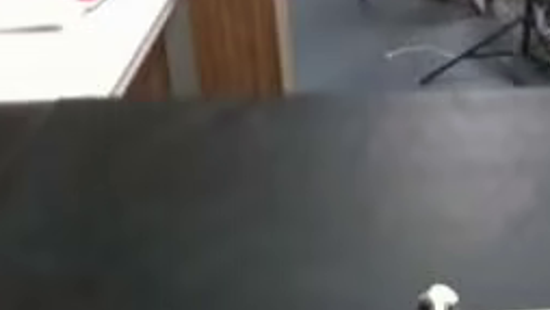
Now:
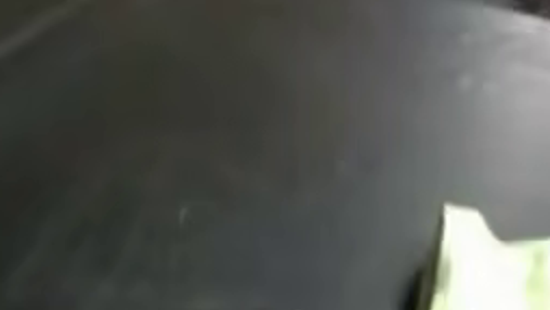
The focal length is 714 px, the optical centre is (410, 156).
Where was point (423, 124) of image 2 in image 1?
[349, 296]
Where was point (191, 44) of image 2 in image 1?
[76, 267]
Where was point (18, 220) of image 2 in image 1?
out of view
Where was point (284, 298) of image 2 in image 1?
out of view
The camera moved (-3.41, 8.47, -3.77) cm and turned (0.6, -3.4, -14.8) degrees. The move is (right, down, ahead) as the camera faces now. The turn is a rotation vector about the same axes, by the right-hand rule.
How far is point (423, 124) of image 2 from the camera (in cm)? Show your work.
In image 1: (349, 296)
Lens distortion: small
With the camera's turn undone = (349, 296) rotated by (-0.6, 3.4, 14.8) degrees = (356, 288)
Parallax in y = 288 - 124 = 164 px
Pixels from centre = 288 - 156 = 132 px
Depth = (focal length * move down - pixels from centre * move ahead) / parallax = (714 * 8.47 - 132 * (-3.77)) / 164 = (6047.58 - (-497.64)) / 164 = 6545.22 / 164 = 39.9 cm
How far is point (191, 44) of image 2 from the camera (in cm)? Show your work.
In image 1: (76, 267)
Lens distortion: small
With the camera's turn undone = (76, 267) rotated by (-0.6, 3.4, 14.8) degrees = (108, 190)
Parallax in y = 190 - 44 = 146 px
Pixels from centre = 190 - 156 = 34 px
Depth = (focal length * move down - pixels from centre * move ahead) / parallax = (714 * 8.47 - 34 * (-3.77)) / 146 = (6047.58 - (-128.18)) / 146 = 6175.76 / 146 = 42.3 cm
